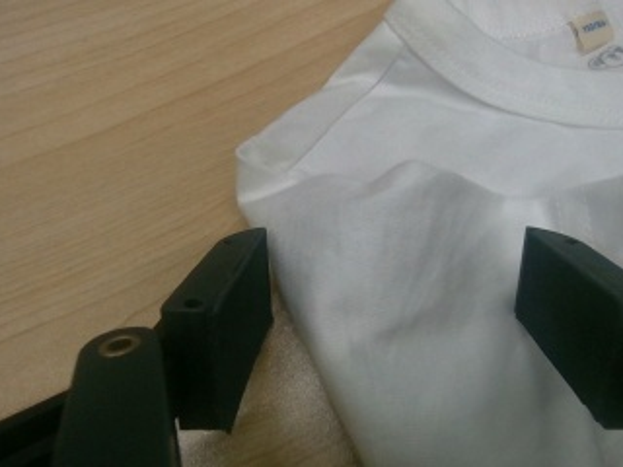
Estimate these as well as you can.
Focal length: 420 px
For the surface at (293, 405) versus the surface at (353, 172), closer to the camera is the surface at (293, 405).
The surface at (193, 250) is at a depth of 116 millimeters.
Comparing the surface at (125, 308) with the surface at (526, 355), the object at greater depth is the surface at (125, 308).
